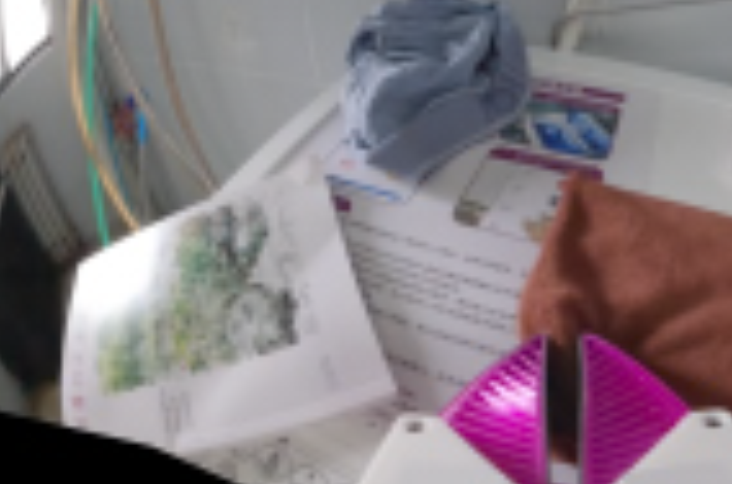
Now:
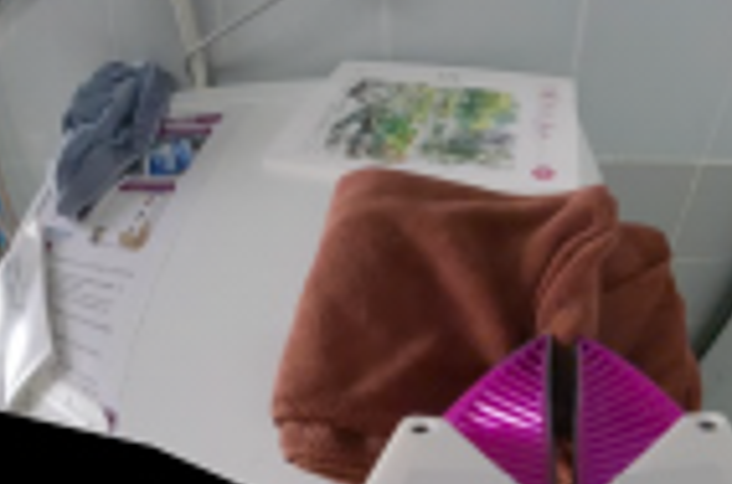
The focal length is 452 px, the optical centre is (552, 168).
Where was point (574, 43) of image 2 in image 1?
out of view
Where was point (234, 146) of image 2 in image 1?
[667, 141]
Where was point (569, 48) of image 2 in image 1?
out of view
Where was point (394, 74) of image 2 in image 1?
out of view
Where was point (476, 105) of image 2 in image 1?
out of view
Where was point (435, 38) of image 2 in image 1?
out of view
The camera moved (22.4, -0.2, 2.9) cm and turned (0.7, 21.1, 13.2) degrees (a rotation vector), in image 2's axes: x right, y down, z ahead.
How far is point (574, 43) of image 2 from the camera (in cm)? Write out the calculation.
Same point in image 1: out of view, so can't triangulate
Depth by eye ~ 46.2 cm
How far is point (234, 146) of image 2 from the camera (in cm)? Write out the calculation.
Same point in image 1: (667, 141)
Lens distortion: too large to triangulate
Depth by eye ~ 31.0 cm
